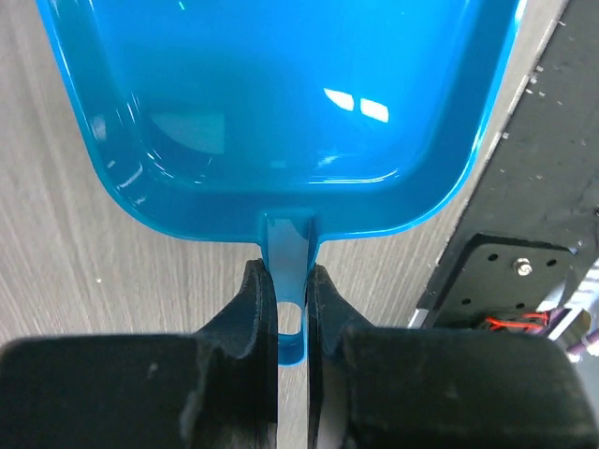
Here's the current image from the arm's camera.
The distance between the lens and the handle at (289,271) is thirteen centimetres.
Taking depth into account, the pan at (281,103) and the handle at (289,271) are six centimetres apart.
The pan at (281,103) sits twelve centimetres from the camera.
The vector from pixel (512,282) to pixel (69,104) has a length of twenty-seven centimetres.
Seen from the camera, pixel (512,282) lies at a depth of twenty-four centimetres.
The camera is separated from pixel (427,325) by twenty-seven centimetres.
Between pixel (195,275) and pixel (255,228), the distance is thirteen centimetres.
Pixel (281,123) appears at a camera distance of twelve centimetres.
